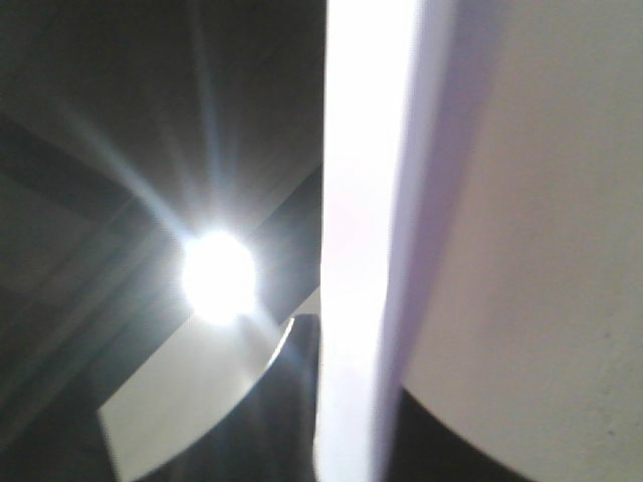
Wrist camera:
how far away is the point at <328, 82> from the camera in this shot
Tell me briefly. The camera is 10.5 centimetres from the point at <328, 82>.
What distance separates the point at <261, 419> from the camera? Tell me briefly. The camera is 7.3 centimetres from the point at <261, 419>.
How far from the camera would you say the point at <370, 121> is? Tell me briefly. The camera is 9.7 centimetres from the point at <370, 121>.
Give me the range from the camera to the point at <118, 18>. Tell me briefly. It's 133.0 centimetres away.
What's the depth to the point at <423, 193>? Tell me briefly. Around 28.7 centimetres.
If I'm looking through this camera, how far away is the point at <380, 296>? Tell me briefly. About 9.8 centimetres.
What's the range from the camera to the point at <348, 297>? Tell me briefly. It's 10.0 centimetres away.
